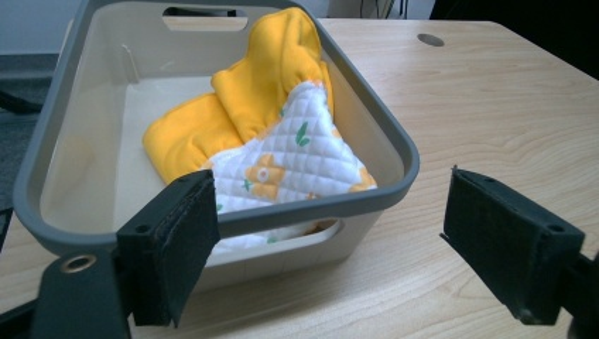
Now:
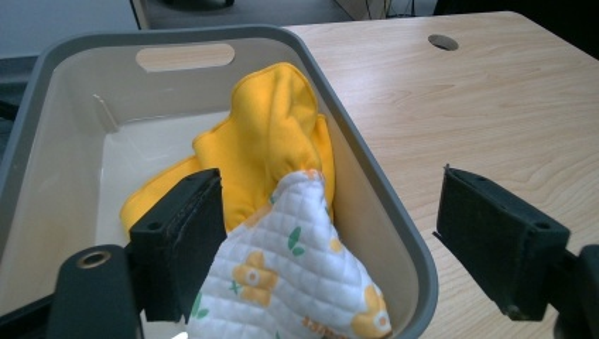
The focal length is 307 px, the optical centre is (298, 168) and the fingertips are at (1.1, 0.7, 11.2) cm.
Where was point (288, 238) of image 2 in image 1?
[296, 134]
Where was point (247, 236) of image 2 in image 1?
[259, 146]
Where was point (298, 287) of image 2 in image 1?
[304, 171]
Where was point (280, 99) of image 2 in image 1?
[292, 30]
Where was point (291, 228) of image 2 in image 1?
[299, 126]
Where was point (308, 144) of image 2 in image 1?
[315, 64]
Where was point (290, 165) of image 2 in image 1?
[299, 77]
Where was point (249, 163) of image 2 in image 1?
[261, 91]
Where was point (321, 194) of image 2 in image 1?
[324, 100]
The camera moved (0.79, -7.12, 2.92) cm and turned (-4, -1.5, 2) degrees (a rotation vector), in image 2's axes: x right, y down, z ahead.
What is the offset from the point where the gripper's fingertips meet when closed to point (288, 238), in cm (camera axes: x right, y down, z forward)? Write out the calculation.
Match in image 1: (296, 134)
Lens distortion: small
Corrected for the turn = (296, 134) rotated by (4, 1.5, -2) degrees = (302, 112)
Disparity in y = 112 − 238 = -126 px
Pixels from centre = 112 − 168 = -56 px
Depth = (focal length × move down − pixels from centre × move ahead) / disparity = (307 × (-7.12) − (-56) × 2.92) / (-126) = (-2185.84 − (-163.52)) / (-126) = -2022.32 / (-126) = 16.1 cm
Right of the camera = (x − centre x) × depth / focal length = (288 − 298) × 16.1 / 307 = -0.5 cm
Down from the camera = (y − centre y) × depth / focal length = (238 − 168) × 16.1 / 307 = 3.7 cm
Offset = (right, down, depth) − fingertips = (-0.5, 3.7, 16.1) − (1.1, 0.7, 11.2) = (-1.6, 3.0, 4.9) cm
Would closing now pinch that exact spot? no
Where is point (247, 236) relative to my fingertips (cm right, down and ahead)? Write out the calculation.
Match in image 1: (259, 146)
Lens distortion: small
Corrected for the turn = (259, 146) rotated by (4, 1.5, -2) degrees = (266, 126)
Disparity in y = 126 − 236 = -110 px
Pixels from centre = 126 − 168 = -42 px
Depth = (focal length × move down − pixels from centre × move ahead) / disparity = (307 × (-7.12) − (-42) × 2.92) / (-110) = (-2185.84 − (-122.64)) / (-110) = -2063.2 / (-110) = 18.8 cm
Right of the camera = (x − centre x) × depth / focal length = (247 − 298) × 18.8 / 307 = -3.1 cm
Down from the camera = (y − centre y) × depth / focal length = (236 − 168) × 18.8 / 307 = 4.2 cm
Offset = (right, down, depth) − fingertips = (-3.1, 4.2, 18.8) − (1.1, 0.7, 11.2) = (-4.2, 3.5, 7.6) cm
Would closing now pinch that exact spot? no
